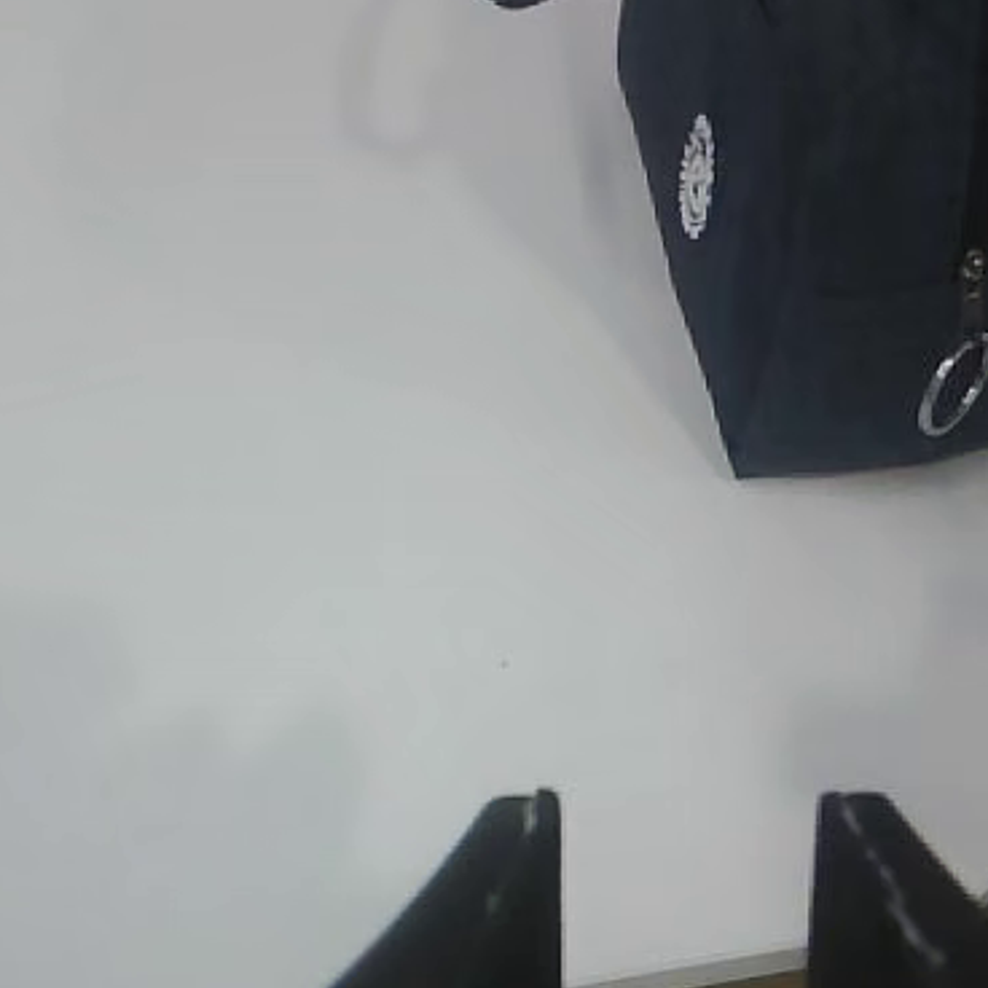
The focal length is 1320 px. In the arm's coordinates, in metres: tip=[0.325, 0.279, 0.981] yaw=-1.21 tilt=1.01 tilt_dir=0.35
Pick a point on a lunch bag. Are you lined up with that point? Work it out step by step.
Lunch bag: at (892, 183)
Where the gripper would land if it went straight down: below the picture
Error right in the picture ≈ 0.050 m
Error up in the picture ≈ 0.210 m
Picture right, in the arm's axes = (cos(yaw), sin(yaw)) = (cos(-1.21), sin(-1.21)) = (0.353, -0.936)
Picture up, in the arm's axes = (-sin(yaw), cos(yaw)) = (0.936, 0.353)
Move = error right · picture right + error up · picture up = 0.050 · (0.353, -0.936) + 0.210 · (0.936, 0.353) = (0.214, 0.027) m
Goal = tip + move = (0.325, 0.279) + (0.214, 0.027) = (0.539, 0.306) m
Length of the move = √(0.214² + 0.027²) = 0.216 m
Lined up (within 0.02 m)? 0.216 ≥ 0.02, so no
